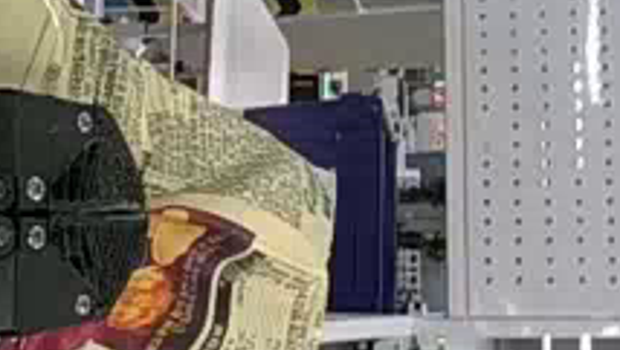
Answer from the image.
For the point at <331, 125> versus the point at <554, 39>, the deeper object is the point at <331, 125>.
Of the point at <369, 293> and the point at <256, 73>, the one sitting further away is the point at <256, 73>.
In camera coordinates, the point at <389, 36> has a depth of nine feet.
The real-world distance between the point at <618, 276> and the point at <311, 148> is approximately three feet.
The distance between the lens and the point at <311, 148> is five feet.
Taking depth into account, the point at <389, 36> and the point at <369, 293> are five feet apart.
